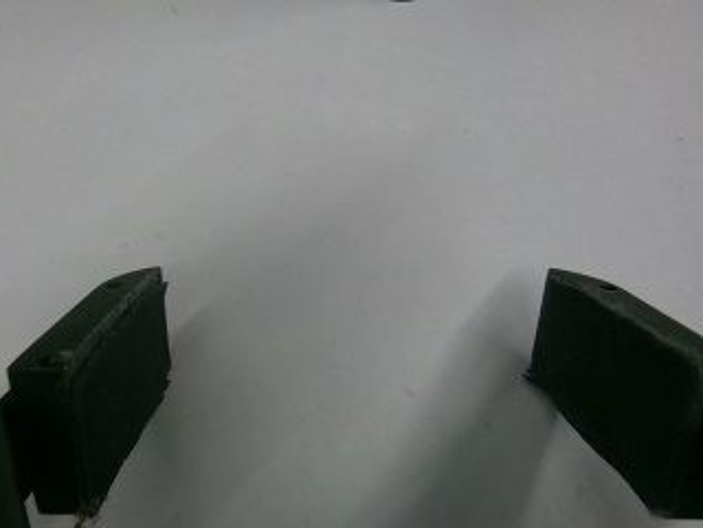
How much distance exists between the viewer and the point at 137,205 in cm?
12.7

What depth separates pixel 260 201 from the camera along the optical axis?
13.0cm

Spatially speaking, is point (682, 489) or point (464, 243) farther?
point (464, 243)

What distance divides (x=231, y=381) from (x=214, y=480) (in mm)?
21

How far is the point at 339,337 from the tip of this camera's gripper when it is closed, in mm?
10

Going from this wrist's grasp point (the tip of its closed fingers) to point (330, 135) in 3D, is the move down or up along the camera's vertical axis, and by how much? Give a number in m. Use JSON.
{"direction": "up", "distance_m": 0.046}

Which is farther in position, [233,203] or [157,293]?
[233,203]

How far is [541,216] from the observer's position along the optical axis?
0.440 feet

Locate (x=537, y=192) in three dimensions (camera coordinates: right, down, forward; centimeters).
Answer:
(5.1, -2.0, 13.8)

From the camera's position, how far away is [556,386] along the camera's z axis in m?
0.094

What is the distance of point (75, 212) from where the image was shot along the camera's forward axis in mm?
125

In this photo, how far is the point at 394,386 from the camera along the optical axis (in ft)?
0.362

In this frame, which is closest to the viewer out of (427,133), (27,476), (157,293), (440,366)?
(27,476)

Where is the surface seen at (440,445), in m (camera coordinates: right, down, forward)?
(0.019, 0.039, 0.105)

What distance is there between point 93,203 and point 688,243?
0.527 ft

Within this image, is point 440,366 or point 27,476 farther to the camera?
point 440,366

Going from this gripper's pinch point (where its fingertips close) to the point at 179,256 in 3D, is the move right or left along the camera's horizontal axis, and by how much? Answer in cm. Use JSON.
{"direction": "left", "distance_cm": 4.5}

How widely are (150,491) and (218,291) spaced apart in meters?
0.047

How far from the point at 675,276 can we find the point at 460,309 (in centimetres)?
5.7

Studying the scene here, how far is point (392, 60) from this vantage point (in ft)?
0.522

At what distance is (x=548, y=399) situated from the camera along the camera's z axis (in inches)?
4.40

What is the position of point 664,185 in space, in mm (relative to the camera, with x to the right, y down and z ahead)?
(88, -22, 141)

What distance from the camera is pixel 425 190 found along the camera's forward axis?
136 mm

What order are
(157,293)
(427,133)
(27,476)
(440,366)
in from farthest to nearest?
(427,133) → (440,366) → (157,293) → (27,476)

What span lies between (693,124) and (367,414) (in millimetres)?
133

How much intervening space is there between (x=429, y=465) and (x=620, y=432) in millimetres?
40

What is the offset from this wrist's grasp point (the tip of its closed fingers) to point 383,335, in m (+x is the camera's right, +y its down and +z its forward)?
(0.008, 0.010, 0.002)
